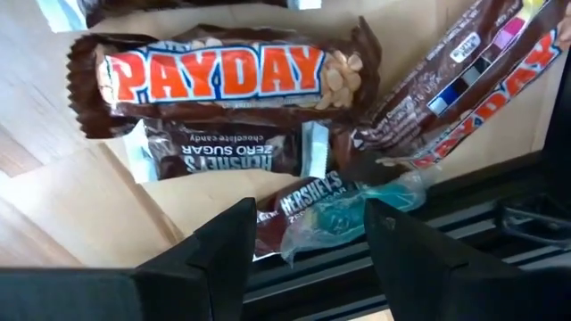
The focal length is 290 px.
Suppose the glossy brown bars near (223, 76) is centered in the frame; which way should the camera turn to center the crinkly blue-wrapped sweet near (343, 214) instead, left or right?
right
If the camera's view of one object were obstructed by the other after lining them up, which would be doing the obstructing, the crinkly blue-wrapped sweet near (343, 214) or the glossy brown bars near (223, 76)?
the glossy brown bars
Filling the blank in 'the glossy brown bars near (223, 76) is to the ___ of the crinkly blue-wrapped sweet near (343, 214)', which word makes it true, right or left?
left
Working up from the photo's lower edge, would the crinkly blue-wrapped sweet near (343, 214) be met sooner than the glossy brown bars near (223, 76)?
yes
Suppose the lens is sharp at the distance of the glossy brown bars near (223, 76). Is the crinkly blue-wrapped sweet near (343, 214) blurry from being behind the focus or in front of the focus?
behind the focus
